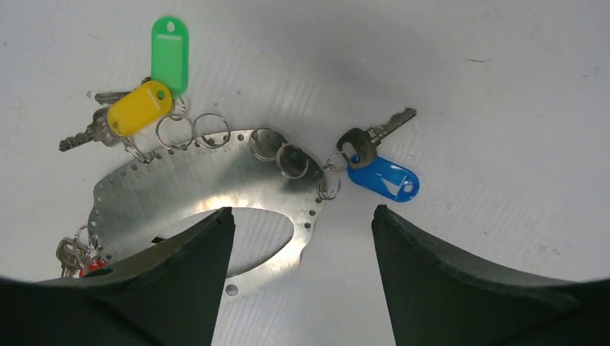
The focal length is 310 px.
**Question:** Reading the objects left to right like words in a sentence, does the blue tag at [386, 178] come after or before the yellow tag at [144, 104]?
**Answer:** after

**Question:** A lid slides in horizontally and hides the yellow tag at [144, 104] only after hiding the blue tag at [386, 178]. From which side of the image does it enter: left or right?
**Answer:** right

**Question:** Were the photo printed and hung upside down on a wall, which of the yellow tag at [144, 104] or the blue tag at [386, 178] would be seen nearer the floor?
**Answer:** the yellow tag

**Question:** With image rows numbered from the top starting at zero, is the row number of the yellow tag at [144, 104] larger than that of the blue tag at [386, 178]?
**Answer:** no

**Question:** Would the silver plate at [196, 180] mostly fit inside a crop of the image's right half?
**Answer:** no

